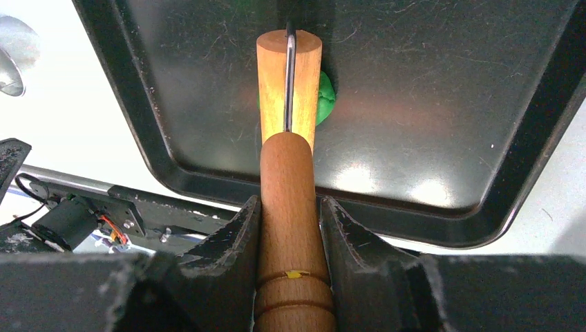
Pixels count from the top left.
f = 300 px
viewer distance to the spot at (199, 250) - 0.08 m
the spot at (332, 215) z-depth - 0.11 m
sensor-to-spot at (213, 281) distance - 0.06 m
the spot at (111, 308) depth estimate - 0.03 m
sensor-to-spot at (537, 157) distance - 0.19 m
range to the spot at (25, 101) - 0.35 m
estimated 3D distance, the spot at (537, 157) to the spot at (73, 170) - 0.52 m
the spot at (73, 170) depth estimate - 0.42 m
